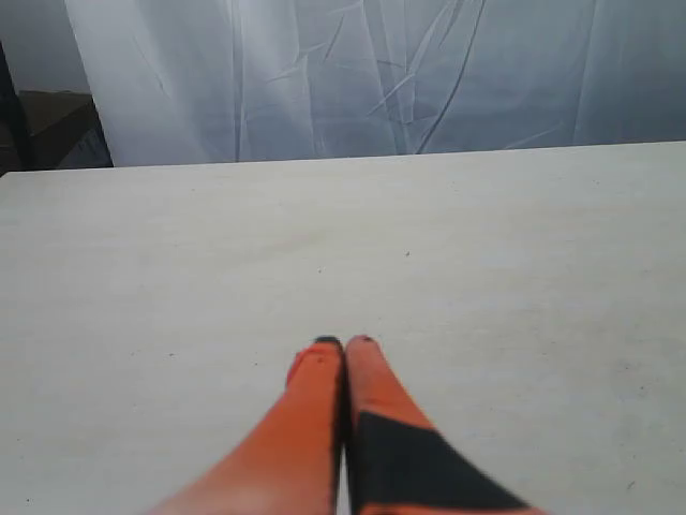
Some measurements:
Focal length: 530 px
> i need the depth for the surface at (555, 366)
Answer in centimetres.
It's roughly 36.5 centimetres from the lens.
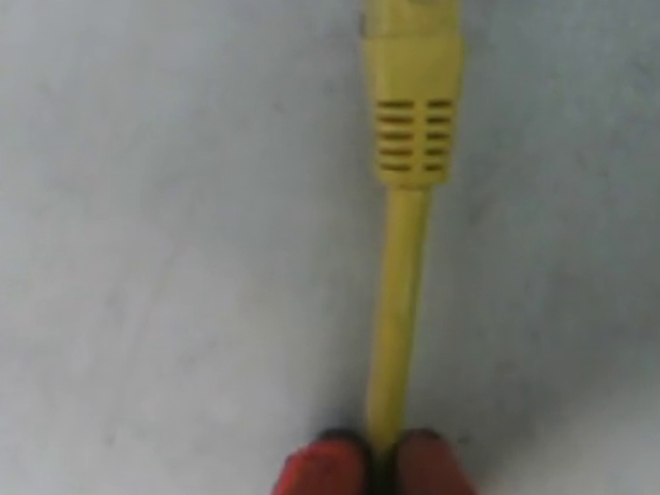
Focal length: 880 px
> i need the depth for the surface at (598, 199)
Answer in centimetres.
It's roughly 12.5 centimetres from the lens.
